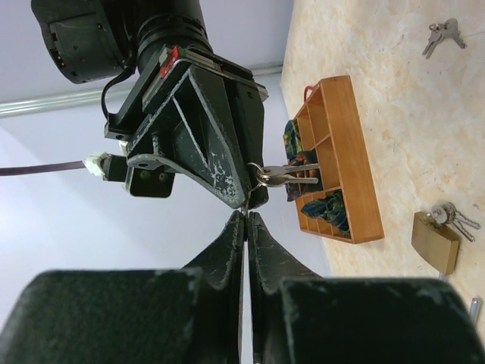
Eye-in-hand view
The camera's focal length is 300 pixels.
<question>From the tips of the fingers, how far forward along the approach axis is the brass padlock located at column 435, row 242? Reply in plain English.</question>
<answer>71 mm more.</answer>
<question>For alignment with the brass padlock located at column 435, row 242, is a left correction of the hand required?</question>
<answer>No.</answer>
